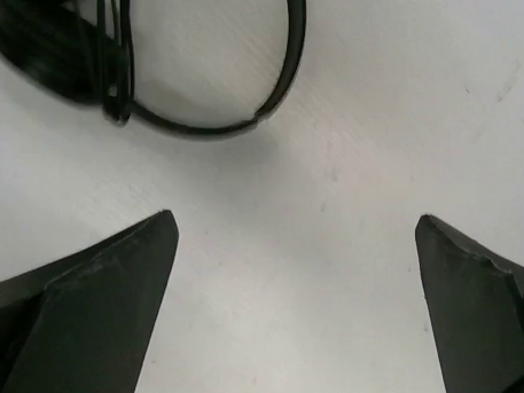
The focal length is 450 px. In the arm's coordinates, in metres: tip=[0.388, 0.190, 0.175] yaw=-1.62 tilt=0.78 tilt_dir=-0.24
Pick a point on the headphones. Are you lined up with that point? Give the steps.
Headphones: at (55, 29)
Going straight down, the gripper lands at: (262, 166)
Error right in the picture ≈ -0.113 m
Error up in the picture ≈ 0.081 m
Picture right, in the arm's axes = (cos(yaw), sin(yaw)) = (cos(-1.62), sin(-1.62)) = (-0.049, -0.999)
Picture up, in the arm's axes = (-sin(yaw), cos(yaw)) = (0.999, -0.049)
Move = error right × picture right + error up × picture up = -0.113 × (-0.049, -0.999) + 0.081 × (0.999, -0.049) = (0.086, 0.109) m
Target = tip + move = (0.388, 0.190) + (0.086, 0.109) = (0.474, 0.299) m
Distance to move = √(0.086² + 0.109²) = 0.139 m
Lined up (within 0.02 m)? 0.139 ≥ 0.02, so no
